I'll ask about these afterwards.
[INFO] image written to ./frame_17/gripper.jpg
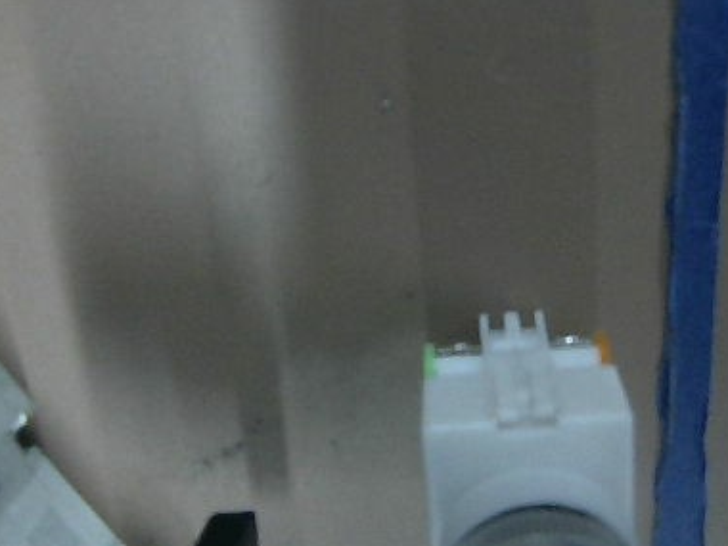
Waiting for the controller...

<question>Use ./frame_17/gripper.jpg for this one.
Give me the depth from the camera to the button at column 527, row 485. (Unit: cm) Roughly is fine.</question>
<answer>Close to 12 cm.</answer>
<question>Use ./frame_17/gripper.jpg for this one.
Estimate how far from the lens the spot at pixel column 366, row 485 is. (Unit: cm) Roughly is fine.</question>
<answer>I'd estimate 17 cm.</answer>
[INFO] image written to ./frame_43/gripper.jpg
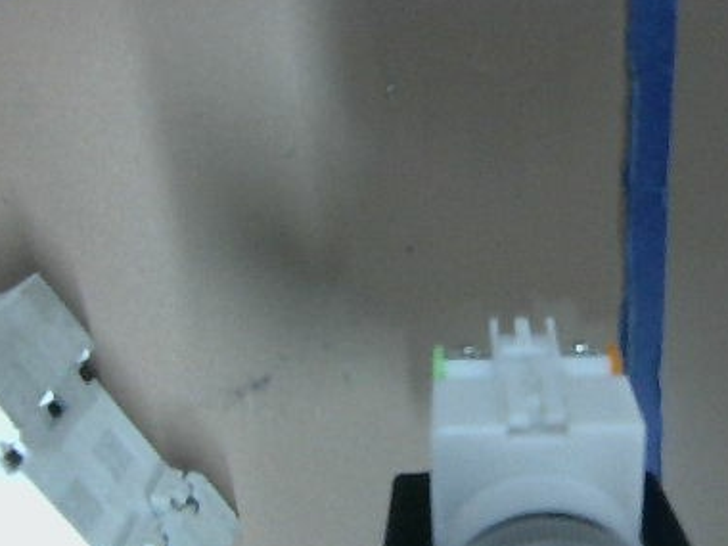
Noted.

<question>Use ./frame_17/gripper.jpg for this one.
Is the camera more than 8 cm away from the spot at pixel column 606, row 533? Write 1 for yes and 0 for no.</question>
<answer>1</answer>
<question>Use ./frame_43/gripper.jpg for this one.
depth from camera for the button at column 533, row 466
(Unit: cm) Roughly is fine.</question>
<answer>Its depth is about 13 cm.</answer>
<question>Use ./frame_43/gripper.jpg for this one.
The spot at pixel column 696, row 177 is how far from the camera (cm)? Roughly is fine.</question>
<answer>It's roughly 17 cm from the lens.</answer>
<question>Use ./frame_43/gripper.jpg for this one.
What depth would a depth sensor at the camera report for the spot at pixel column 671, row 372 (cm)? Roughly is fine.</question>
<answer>Looks like 19 cm.</answer>
